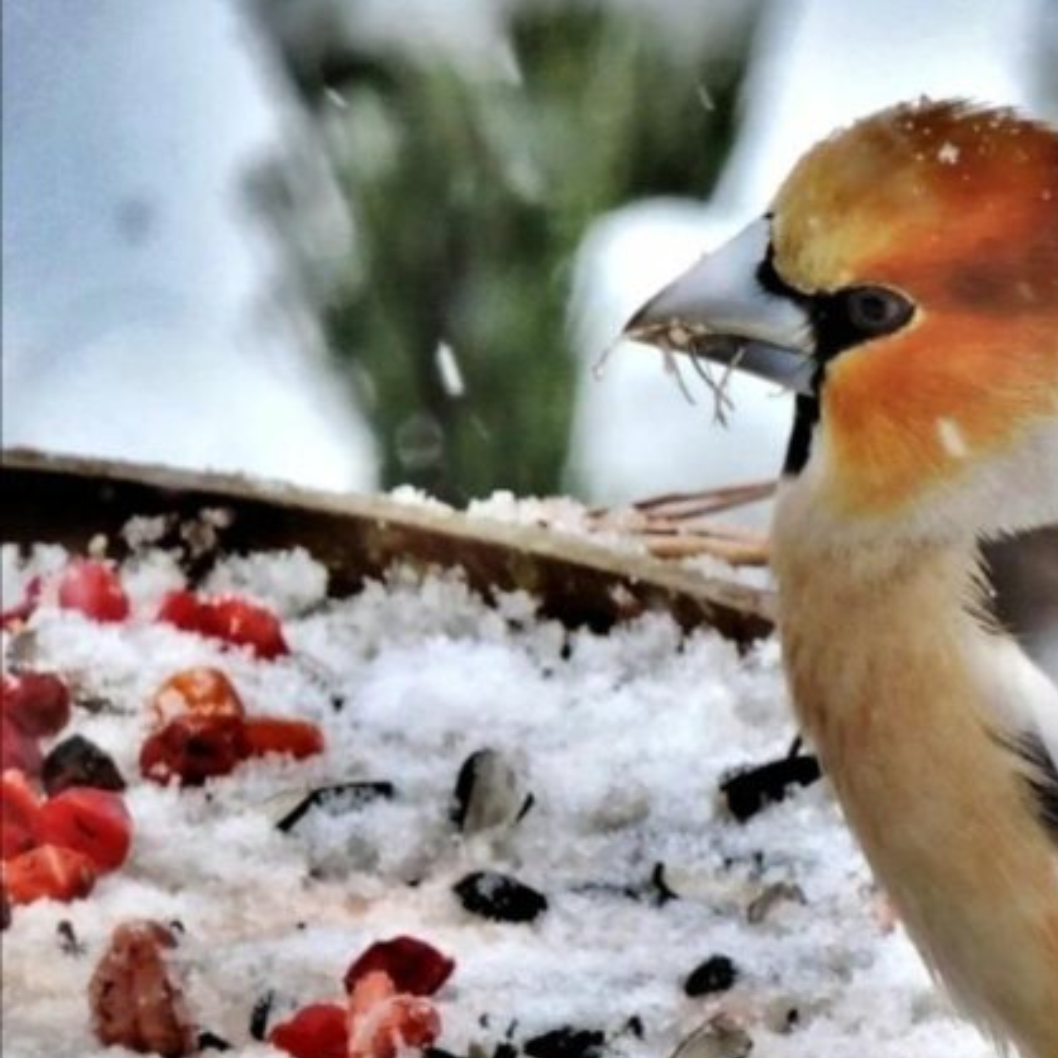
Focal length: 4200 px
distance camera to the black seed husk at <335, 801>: 0.446 metres
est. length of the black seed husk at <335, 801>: 0.012 metres
